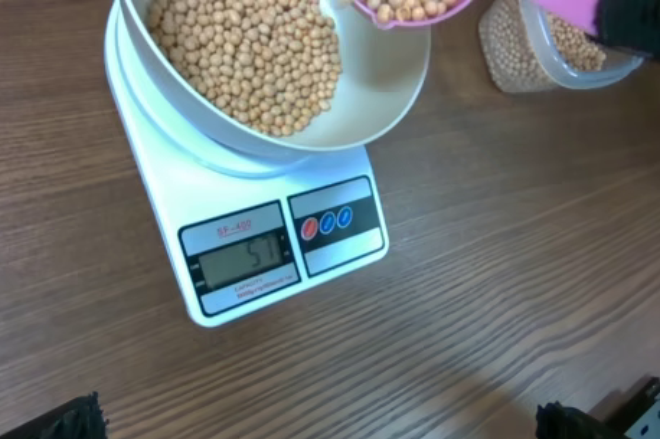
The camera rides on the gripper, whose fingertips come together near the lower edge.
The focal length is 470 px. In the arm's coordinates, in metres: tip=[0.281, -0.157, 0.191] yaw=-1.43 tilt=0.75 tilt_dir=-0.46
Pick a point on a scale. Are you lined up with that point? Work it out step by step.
Scale: pixel (271, 223)
Where the gripper would land if it went straight down: (169, 357)
Offset right in the image ~ 0.055 m
Offset up in the image ~ 0.083 m
Image right, in the arm's axes = (cos(yaw), sin(yaw)) = (cos(-1.43), sin(-1.43)) = (0.140, -0.990)
Image up, in the arm's axes = (-sin(yaw), cos(yaw)) = (0.990, 0.140)
Move = offset right * image right + offset up * image up = 0.055 * (0.140, -0.990) + 0.083 * (0.990, 0.140) = (0.090, -0.043) m
New position = tip + move = (0.281, -0.157) + (0.090, -0.043) = (0.371, -0.200) m
Distance to move = sqrt(0.090**2 + (-0.043)**2) = 0.100 m
Lined up (within 0.02 m)? 0.100 >= 0.02, so no
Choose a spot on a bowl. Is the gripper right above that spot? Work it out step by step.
Bowl: pixel (384, 56)
Where the gripper would land if it went straight down: (169, 357)
Offset right in the image ~ 0.106 m
Offset up in the image ~ 0.183 m
Image right, in the arm's axes = (cos(yaw), sin(yaw)) = (cos(-1.43), sin(-1.43)) = (0.140, -0.990)
Image up, in the arm's axes = (-sin(yaw), cos(yaw)) = (0.990, 0.140)
Move = offset right * image right + offset up * image up = 0.106 * (0.140, -0.990) + 0.183 * (0.990, 0.140) = (0.196, -0.079) m
New position = tip + move = (0.281, -0.157) + (0.196, -0.079) = (0.477, -0.236) m
Distance to move = sqrt(0.196**2 + (-0.079)**2) = 0.211 m
Lined up (within 0.02 m)? 0.211 >= 0.02, so no
